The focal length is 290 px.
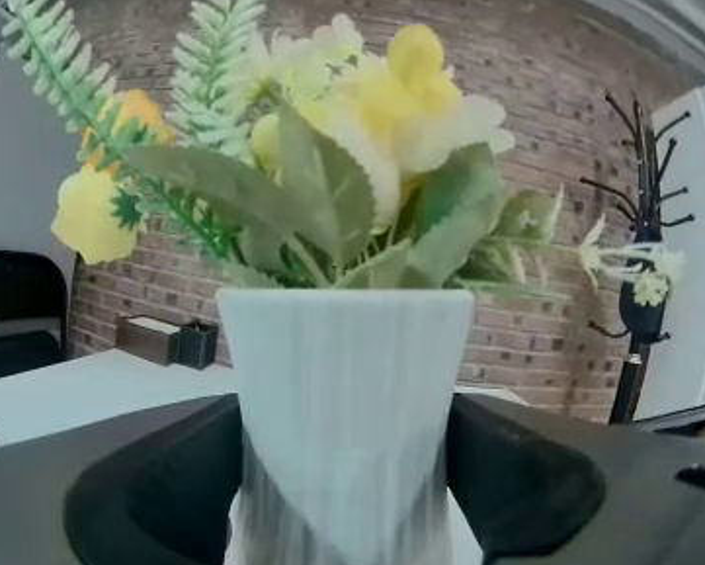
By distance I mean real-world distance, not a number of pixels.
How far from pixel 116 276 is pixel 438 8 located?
1.550 metres

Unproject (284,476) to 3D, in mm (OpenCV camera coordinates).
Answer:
(-17, 51, 69)

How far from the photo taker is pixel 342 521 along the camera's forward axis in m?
0.068

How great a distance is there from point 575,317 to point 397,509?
1089mm

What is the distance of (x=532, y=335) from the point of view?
34.31 inches

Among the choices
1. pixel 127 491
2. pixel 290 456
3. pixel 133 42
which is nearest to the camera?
pixel 127 491

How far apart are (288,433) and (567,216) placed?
1.114m

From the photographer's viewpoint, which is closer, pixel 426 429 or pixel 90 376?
pixel 426 429

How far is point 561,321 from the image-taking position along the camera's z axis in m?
0.871

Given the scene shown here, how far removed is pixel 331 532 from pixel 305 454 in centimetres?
2.6

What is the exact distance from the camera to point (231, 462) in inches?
2.85

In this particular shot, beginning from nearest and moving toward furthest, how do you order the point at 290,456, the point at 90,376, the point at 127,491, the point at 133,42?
the point at 127,491
the point at 290,456
the point at 90,376
the point at 133,42

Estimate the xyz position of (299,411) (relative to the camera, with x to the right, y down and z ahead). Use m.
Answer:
(-0.012, 0.030, 0.065)

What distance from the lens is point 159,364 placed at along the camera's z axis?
733mm

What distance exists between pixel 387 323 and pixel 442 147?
1.84 inches

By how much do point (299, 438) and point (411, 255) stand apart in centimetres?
5.1

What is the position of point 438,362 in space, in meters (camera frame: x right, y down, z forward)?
(0.020, 0.019, 0.067)

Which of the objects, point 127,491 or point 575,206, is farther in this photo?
point 575,206

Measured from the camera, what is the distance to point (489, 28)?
84.1 cm

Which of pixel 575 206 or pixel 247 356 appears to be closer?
pixel 247 356

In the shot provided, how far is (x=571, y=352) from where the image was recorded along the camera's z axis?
0.874 m

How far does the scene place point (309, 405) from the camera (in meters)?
0.064

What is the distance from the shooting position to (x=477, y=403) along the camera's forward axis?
7.7 cm
